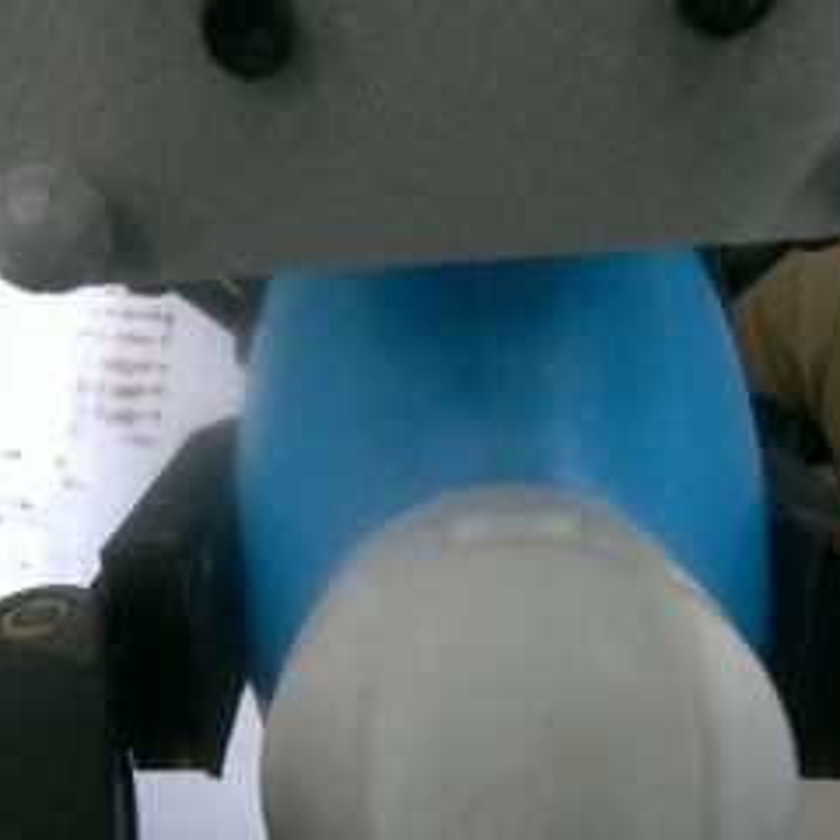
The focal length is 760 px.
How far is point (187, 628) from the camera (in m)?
0.073
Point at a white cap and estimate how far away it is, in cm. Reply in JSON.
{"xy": [526, 694], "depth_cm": 5.3}
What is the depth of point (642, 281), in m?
0.077
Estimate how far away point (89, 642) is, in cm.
6.7
